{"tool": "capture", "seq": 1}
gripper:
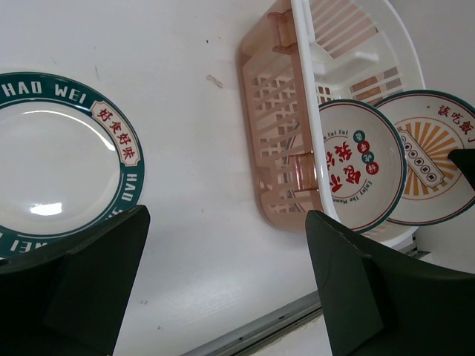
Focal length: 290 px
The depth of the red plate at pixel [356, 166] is 0.421 metres.
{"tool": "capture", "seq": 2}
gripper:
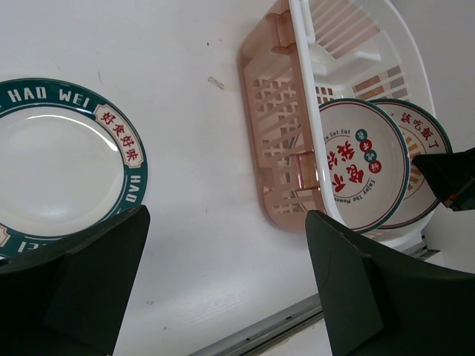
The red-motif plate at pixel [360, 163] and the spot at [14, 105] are 0.432 metres apart.
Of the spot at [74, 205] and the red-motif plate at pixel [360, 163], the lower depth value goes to the spot at [74, 205].
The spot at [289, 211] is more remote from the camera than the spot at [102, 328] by 0.318 metres.
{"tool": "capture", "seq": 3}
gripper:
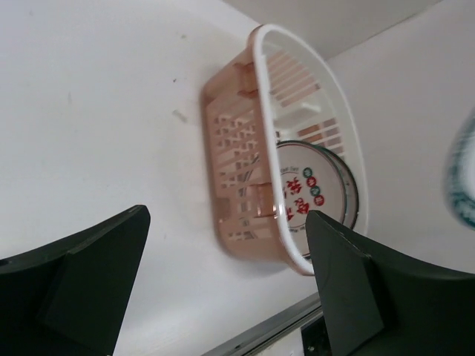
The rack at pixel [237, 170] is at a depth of 0.451 metres.
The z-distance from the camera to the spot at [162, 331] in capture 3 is 0.399 metres.
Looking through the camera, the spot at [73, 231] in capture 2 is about 0.325 metres away.
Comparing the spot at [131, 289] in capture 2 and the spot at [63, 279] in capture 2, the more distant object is the spot at [131, 289] in capture 2.
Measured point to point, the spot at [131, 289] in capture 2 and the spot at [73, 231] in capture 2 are 0.237 metres apart.
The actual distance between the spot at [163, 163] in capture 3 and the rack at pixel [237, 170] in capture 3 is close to 0.117 metres.
